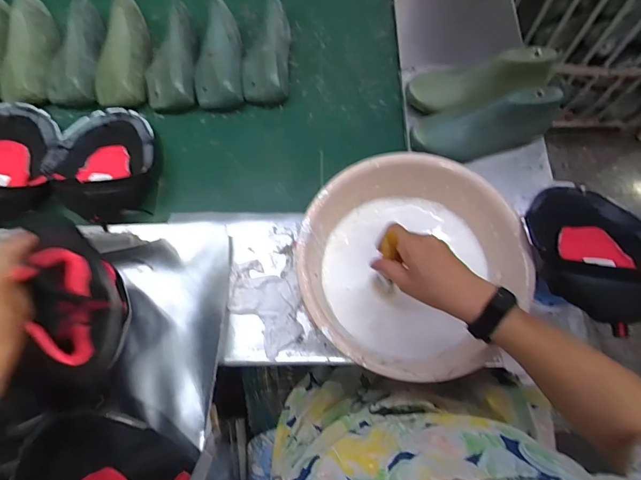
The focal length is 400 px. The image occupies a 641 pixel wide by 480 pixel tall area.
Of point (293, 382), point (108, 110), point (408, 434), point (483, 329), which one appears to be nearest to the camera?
point (408, 434)

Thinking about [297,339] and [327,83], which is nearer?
[297,339]

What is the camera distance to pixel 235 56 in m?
0.819

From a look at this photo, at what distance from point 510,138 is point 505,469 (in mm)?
575

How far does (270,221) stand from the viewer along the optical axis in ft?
2.286

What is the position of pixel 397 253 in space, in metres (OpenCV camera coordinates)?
(0.092, 0.016, 0.479)

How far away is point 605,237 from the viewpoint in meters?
0.532

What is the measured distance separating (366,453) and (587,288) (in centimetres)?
32.7

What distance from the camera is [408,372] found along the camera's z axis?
493 mm

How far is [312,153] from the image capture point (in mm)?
773

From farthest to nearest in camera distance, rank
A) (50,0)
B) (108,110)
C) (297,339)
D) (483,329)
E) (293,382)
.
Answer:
(50,0) > (108,110) > (293,382) > (297,339) > (483,329)

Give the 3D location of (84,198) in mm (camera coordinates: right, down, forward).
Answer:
(-391, -70, 667)

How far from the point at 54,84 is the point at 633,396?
1029 mm

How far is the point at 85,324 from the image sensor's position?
394 millimetres

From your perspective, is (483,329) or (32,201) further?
(32,201)

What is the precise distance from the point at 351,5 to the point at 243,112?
348 mm

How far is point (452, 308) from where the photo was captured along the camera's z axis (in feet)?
1.453

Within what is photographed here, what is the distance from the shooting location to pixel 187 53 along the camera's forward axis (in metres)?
0.811

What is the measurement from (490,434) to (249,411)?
0.443 meters

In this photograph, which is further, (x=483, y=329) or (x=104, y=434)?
(x=104, y=434)

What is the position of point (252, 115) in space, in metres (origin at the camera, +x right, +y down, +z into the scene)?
(-0.139, -0.253, 0.816)

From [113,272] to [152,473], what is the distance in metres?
0.262

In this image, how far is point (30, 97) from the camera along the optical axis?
0.796 m
